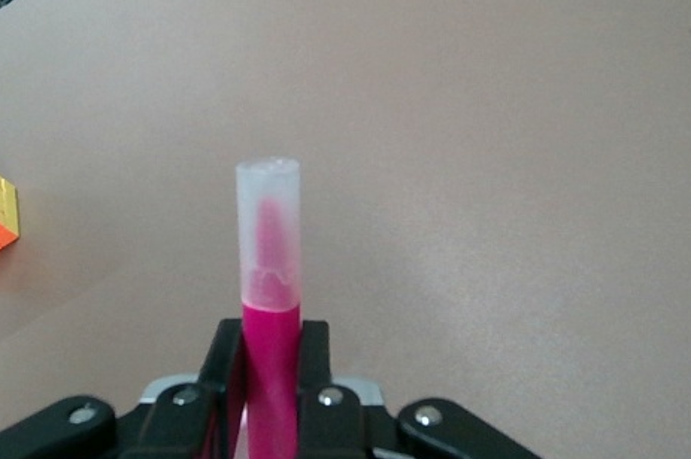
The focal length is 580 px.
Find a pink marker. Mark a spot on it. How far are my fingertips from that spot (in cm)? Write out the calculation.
Where the fingertips would meet: at (273, 379), depth ≈ 16.4 cm
Pink marker: at (267, 184), depth ≈ 13.6 cm
Ahead = object depth − fingertip depth = 13.6 − 16.4 = -2.8 cm
Right of the fingertips ≈ 0.0 cm
Down from the fingertips ≈ -5.7 cm
Total distance = √(ahead² + right² + down²) = √((-2.8)² + 0.0² + (-5.7)²) = 6.4 cm
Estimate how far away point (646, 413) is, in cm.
23.4
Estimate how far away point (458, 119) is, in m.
0.353
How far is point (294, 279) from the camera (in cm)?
14.3
